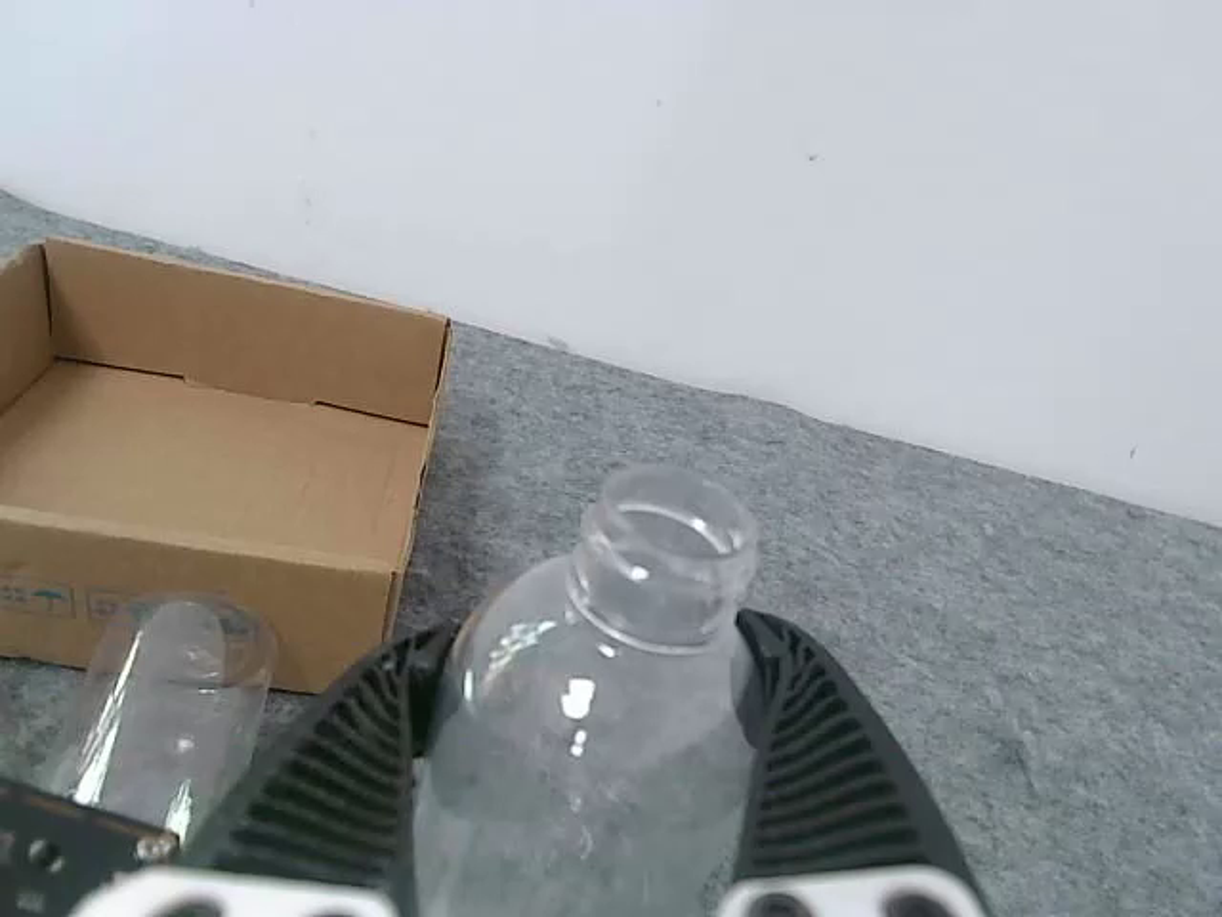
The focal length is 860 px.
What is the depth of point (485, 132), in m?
0.47
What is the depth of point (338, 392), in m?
0.41
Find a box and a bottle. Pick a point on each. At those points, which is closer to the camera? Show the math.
Box: at (214, 430), depth ~ 38.2 cm
Bottle: at (587, 774), depth ~ 11.0 cm
Depths: 11.0 < 38.2
Closer to the camera: bottle
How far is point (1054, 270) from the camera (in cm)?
49.9
